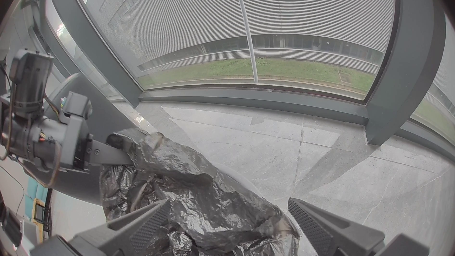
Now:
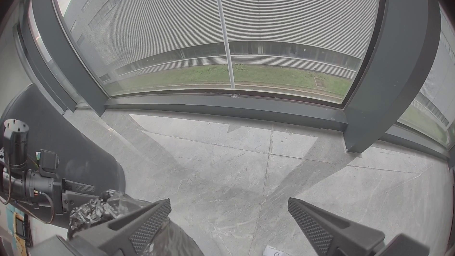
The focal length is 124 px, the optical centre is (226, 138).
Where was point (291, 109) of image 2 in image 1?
[320, 103]
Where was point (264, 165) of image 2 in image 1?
[297, 151]
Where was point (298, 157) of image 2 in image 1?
[326, 146]
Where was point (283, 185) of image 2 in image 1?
[313, 168]
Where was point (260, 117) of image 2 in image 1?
[292, 109]
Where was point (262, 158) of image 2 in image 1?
[295, 144]
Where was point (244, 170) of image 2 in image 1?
[280, 154]
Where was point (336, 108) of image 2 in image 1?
[358, 104]
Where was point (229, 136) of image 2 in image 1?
[265, 125]
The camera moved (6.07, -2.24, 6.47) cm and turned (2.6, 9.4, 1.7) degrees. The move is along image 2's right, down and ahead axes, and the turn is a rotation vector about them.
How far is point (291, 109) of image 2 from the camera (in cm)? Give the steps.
In image 1: (320, 103)
Lens distortion: too large to triangulate
Depth by eye: about 36.5 cm
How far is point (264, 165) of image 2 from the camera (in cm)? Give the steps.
In image 1: (297, 151)
Lens distortion: too large to triangulate
Depth by eye: about 33.1 cm
